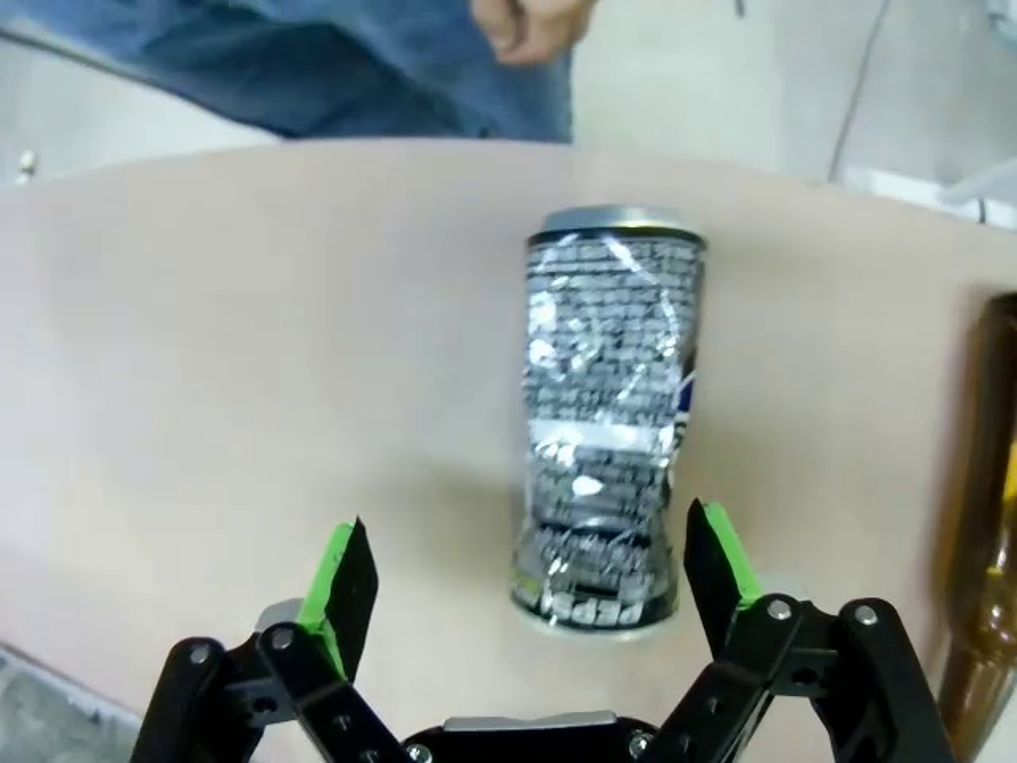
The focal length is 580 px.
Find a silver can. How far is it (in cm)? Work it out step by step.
Location: (612, 271)
Edges: (594, 632), (619, 206)
Size in pixels = √((619 − 594)² + (632 − 206)²) = 427 px
Real size ≈ 11.2 cm
Depth = focal length × real size / size in pixels = 580 × 11.2 / 427 = 15.2 cm
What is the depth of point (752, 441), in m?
0.182
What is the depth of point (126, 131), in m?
1.145
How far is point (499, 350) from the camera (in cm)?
19.4
